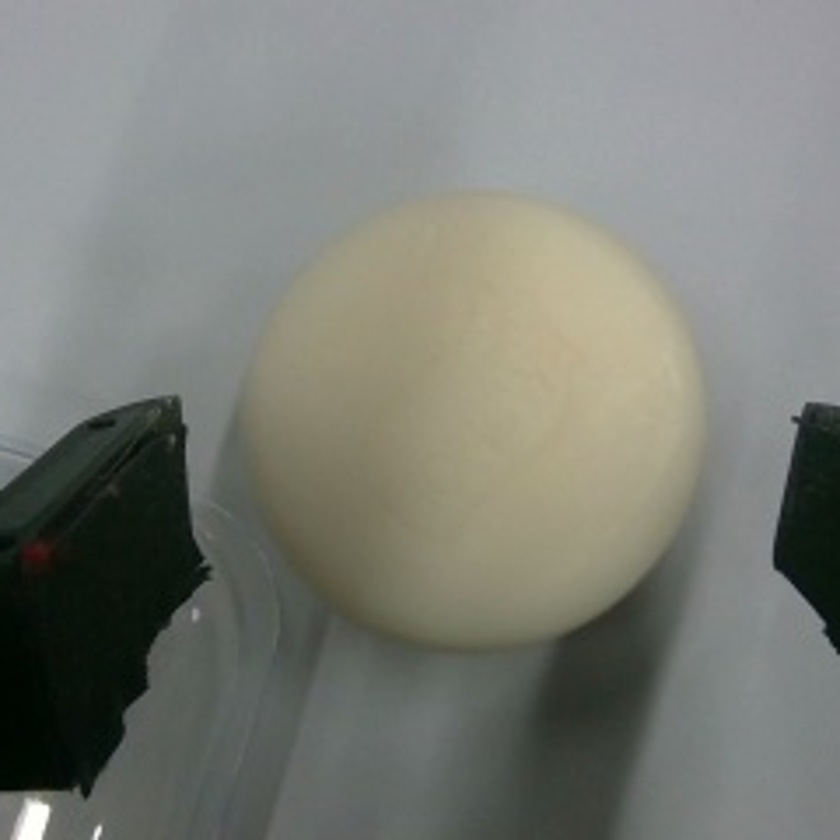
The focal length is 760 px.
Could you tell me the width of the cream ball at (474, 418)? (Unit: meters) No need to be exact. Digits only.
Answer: 0.06
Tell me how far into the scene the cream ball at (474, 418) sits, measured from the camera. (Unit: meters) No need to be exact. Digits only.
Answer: 0.10
